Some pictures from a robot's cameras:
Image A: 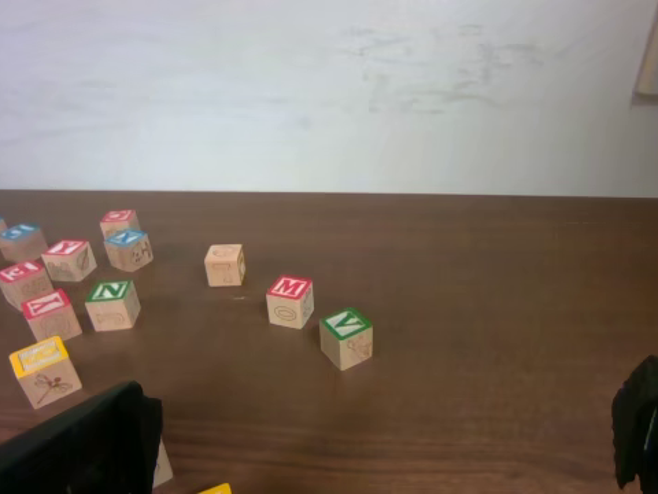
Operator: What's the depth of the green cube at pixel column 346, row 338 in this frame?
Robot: 12.7in
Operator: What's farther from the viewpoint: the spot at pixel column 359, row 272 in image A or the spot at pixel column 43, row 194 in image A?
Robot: The spot at pixel column 43, row 194 in image A
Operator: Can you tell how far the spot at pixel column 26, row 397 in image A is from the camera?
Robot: 12.9in
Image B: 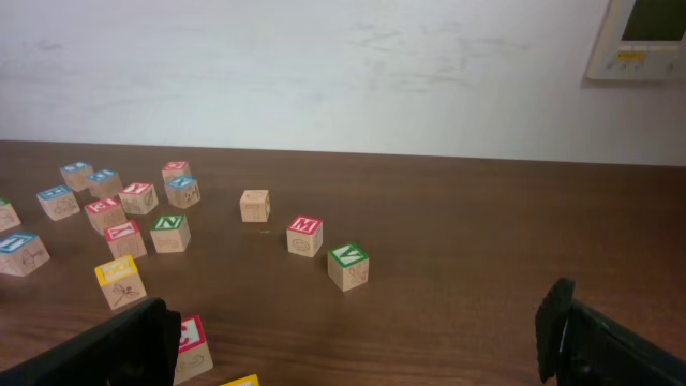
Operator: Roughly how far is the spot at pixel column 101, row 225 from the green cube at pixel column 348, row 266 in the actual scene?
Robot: 11.9in
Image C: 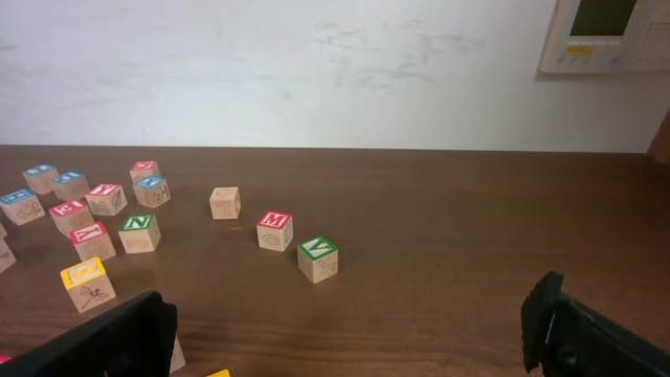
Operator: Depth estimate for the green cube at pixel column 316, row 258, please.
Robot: 12.7in
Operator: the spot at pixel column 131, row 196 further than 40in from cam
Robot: No
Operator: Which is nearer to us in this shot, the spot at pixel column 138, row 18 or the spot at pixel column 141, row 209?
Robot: The spot at pixel column 141, row 209
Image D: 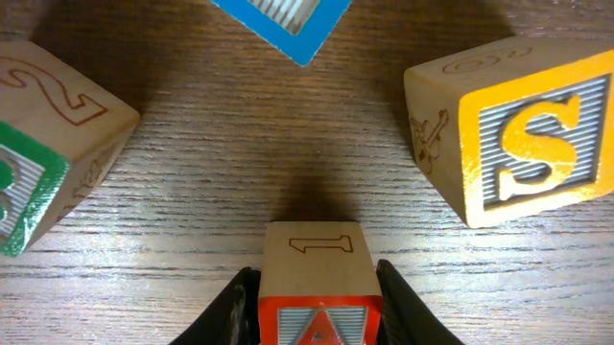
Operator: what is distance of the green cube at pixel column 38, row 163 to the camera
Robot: 2.2in
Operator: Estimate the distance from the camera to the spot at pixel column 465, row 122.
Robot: 2.2in
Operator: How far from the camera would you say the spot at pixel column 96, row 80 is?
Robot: 3.1in
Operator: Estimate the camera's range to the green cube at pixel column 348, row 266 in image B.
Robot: 12.6in
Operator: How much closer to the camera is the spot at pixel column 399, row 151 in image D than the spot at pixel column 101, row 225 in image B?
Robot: 12.4in
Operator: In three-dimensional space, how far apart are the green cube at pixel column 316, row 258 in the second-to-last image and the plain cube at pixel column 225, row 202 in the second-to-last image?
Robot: 6.1in
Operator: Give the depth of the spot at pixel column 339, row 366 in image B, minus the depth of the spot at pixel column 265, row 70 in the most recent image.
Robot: 7.4in
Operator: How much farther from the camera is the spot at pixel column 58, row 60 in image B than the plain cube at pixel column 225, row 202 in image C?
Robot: 6.9in
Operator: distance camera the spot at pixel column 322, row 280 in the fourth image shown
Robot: 3.0in
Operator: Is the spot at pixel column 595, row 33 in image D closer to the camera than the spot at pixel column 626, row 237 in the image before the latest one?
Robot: Yes
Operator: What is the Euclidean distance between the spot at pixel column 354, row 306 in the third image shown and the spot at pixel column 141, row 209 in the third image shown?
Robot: 12.3in
